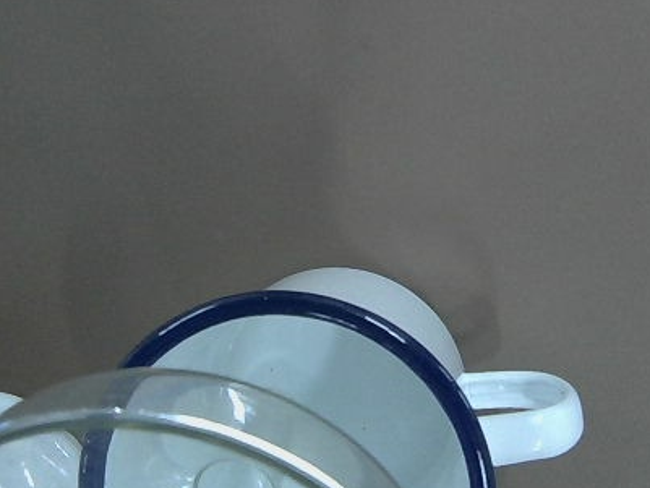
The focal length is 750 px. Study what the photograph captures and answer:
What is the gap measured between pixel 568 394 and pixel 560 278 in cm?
6.4

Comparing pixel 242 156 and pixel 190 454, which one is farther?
pixel 242 156

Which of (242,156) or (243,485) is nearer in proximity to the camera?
(243,485)

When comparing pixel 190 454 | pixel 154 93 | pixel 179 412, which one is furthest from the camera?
pixel 154 93

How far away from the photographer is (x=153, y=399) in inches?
7.59

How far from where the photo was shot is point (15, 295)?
324mm

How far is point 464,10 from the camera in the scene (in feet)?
0.92

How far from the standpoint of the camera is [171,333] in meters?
0.21

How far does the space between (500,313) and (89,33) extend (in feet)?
0.64

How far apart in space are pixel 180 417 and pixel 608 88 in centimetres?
19.3

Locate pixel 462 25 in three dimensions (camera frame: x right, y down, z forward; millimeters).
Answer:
(52, -83, 280)

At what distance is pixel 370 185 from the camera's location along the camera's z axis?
11.54 inches

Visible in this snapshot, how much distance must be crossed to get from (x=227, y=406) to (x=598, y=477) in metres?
0.18

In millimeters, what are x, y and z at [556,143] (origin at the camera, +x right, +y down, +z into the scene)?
(88, -38, 279)

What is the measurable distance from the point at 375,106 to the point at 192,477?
15.2cm

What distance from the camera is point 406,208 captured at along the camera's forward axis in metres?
0.29

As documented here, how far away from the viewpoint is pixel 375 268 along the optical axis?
0.30m

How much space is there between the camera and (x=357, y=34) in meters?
0.29

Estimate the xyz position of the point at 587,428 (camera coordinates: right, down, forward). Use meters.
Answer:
(0.103, 0.073, 0.289)

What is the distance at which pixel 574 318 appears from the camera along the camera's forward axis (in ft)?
0.94

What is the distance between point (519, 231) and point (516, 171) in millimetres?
23

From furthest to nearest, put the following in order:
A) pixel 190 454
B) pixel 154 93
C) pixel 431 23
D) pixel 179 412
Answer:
pixel 154 93
pixel 431 23
pixel 190 454
pixel 179 412
